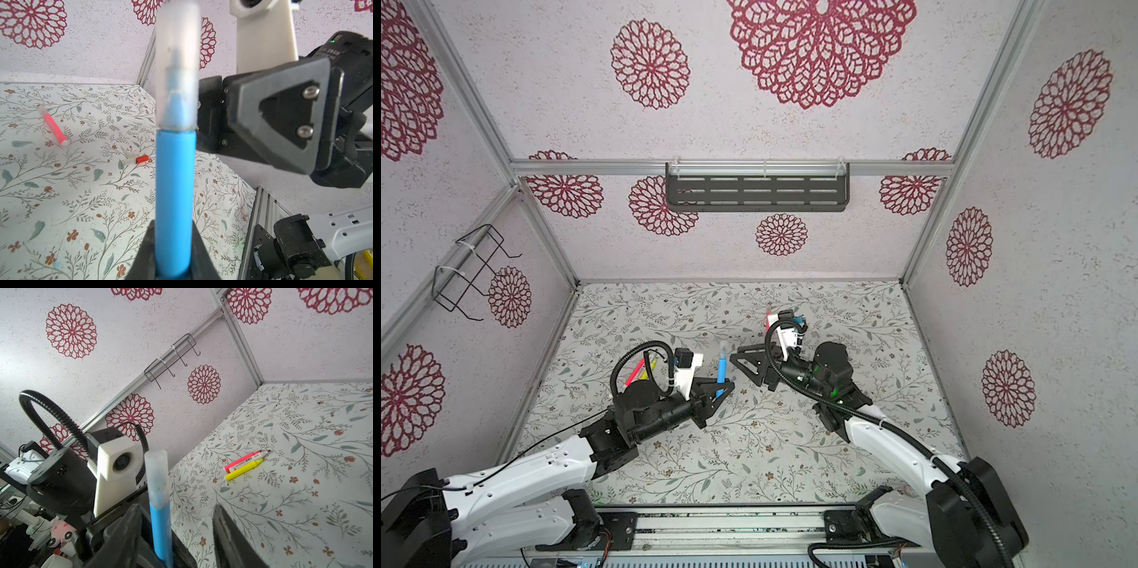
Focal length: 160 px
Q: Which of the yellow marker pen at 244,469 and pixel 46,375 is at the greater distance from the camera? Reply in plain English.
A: Checking the yellow marker pen at 244,469 against pixel 46,375, the farther from the camera turns out to be pixel 46,375.
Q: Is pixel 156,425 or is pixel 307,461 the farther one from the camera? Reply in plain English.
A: For pixel 156,425 versus pixel 307,461, the deeper object is pixel 156,425.
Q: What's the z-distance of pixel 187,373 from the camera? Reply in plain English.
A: Seen from the camera, pixel 187,373 lies at a depth of 71.1 centimetres.
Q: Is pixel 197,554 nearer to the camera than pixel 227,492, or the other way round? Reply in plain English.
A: Of the two, pixel 227,492 and pixel 197,554, the one nearest the camera is pixel 197,554.
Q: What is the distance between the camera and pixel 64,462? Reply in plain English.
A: Pixel 64,462 has a depth from the camera of 18.8 centimetres.
